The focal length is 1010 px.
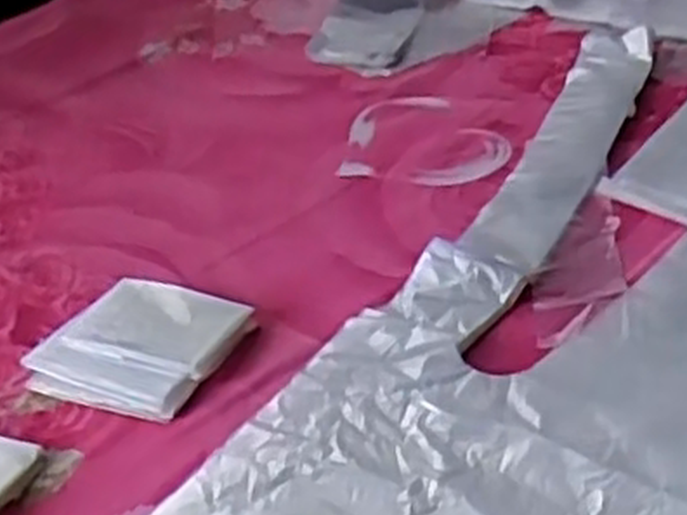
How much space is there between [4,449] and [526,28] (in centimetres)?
54.7

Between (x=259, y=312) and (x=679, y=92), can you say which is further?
(x=679, y=92)

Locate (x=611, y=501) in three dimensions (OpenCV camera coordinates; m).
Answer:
(0.114, 0.104, 0.426)

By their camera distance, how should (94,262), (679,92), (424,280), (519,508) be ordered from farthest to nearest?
(679,92) > (94,262) > (424,280) > (519,508)

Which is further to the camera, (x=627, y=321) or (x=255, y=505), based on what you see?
(x=627, y=321)

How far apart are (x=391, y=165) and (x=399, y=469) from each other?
0.27 m

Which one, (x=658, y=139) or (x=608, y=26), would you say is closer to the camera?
(x=658, y=139)

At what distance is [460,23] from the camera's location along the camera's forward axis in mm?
865

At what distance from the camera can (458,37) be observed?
2.792 feet

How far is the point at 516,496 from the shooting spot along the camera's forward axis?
0.43 metres

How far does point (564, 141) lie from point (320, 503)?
33.1cm

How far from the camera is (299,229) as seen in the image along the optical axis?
2.026 ft

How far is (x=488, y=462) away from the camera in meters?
0.45

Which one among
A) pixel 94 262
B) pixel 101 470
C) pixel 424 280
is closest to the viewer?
pixel 101 470

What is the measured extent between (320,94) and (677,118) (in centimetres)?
26.0

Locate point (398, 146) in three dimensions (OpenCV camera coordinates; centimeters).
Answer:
(3.7, -7.6, 68.6)

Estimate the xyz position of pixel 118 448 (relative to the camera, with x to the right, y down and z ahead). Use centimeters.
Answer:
(-10.7, 9.1, 48.5)

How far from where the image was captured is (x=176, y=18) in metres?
0.87

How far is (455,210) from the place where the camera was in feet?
2.06

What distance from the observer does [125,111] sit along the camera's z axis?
76.2 centimetres

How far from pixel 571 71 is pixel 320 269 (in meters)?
0.29

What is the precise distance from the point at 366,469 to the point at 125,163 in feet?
1.11

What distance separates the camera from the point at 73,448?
19.16 inches
